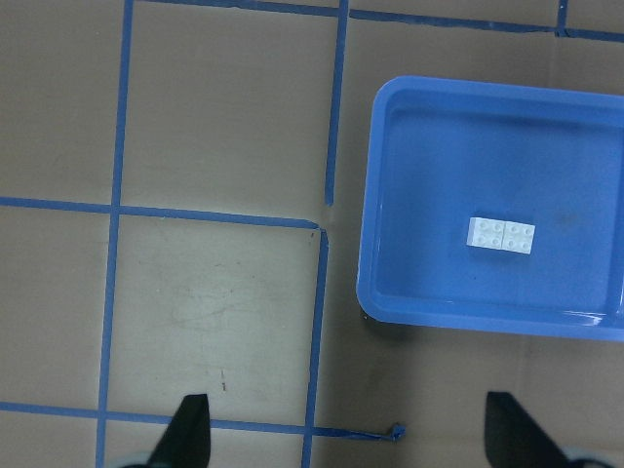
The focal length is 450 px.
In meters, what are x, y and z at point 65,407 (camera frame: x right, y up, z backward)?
(-0.295, -0.205, -0.530)

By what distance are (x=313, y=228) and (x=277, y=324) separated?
4.68 inches

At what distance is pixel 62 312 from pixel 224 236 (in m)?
0.210

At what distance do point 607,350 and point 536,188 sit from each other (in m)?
0.208

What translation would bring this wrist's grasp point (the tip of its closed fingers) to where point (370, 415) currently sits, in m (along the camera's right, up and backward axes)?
(0.052, -0.156, -0.368)

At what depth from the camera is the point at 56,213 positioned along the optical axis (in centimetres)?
52.1

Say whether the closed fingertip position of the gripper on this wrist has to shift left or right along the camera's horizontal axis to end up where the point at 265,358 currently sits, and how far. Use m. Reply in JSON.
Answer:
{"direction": "left", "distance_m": 0.071}

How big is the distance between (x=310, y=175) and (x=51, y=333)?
35.5 centimetres

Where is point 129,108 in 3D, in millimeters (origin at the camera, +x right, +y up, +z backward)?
(-214, 143, -517)

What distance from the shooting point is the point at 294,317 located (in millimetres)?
524

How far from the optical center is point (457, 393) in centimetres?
52.7

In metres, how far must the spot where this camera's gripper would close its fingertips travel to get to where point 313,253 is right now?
0.363

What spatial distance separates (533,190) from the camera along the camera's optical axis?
1.696 ft

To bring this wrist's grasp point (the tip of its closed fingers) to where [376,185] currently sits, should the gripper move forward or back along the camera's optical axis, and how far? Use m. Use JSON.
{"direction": "forward", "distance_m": 0.325}

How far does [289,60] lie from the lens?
51.4 centimetres

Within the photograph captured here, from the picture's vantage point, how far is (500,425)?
0.133 metres

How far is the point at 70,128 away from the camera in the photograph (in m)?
0.518

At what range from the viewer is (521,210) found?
518 millimetres

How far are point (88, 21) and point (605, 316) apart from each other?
2.247 ft

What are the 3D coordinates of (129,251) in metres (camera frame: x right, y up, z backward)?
(-0.217, -0.021, -0.523)

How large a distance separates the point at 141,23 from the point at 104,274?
0.953 ft

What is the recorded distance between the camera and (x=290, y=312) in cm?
52.4
